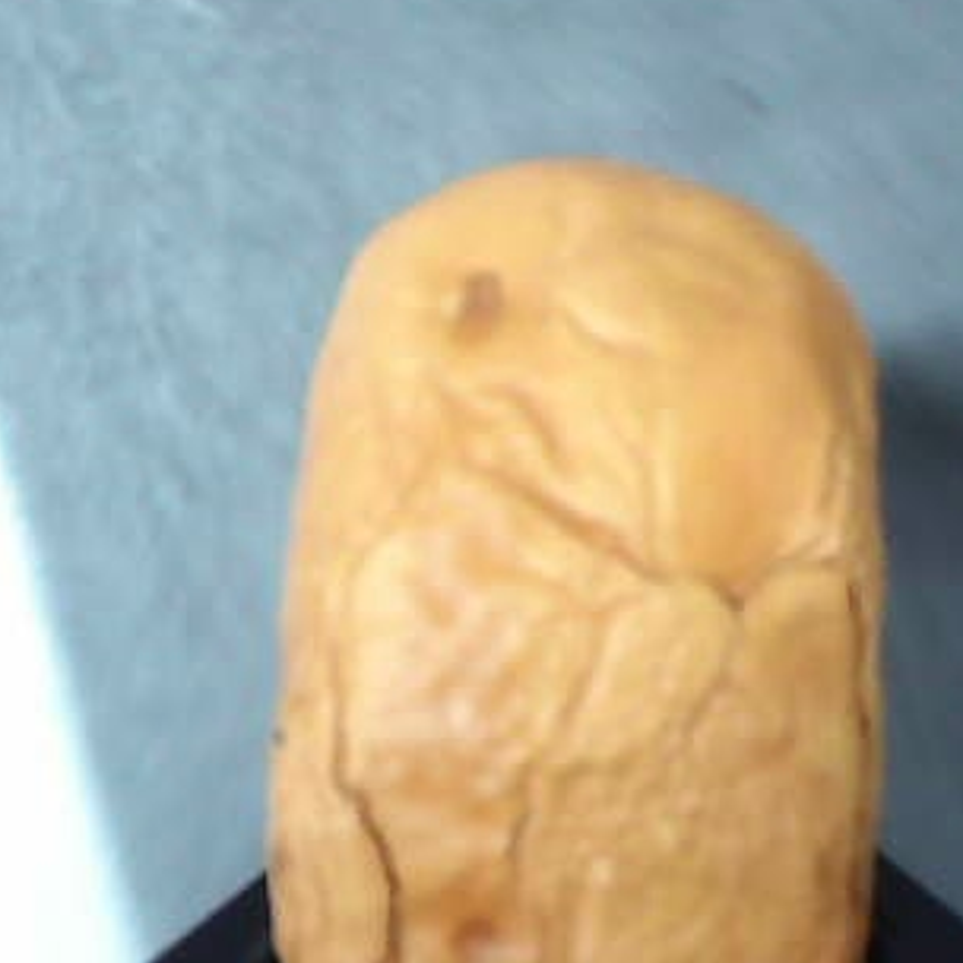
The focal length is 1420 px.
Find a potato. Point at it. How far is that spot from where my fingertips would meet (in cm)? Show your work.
Where the fingertips would meet: pixel (578, 899), depth ≈ 12.3 cm
Potato: pixel (581, 736), depth ≈ 8.8 cm
Ahead = object depth − fingertip depth = 8.8 − 12.3 = -3.5 cm
Right of the fingertips ≈ 0.0 cm
Down from the fingertips ≈ -1.9 cm
Straight-line distance = √(ahead² + right² + down²) = √((-3.5)² + 0.0² + (-1.9)²) = 4.0 cm
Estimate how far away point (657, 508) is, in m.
0.090
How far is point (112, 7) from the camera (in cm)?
19.7
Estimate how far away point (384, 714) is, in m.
0.089
